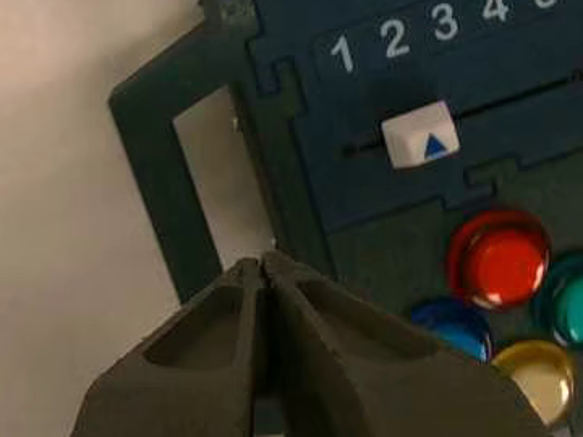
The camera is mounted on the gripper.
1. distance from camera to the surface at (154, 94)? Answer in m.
approx. 0.191 meters
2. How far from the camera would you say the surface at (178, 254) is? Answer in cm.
approx. 20.7 centimeters
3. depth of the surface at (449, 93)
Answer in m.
approx. 0.207 meters
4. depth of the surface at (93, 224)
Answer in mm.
approx. 289 millimeters
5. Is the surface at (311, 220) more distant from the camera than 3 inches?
yes
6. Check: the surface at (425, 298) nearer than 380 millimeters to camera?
yes
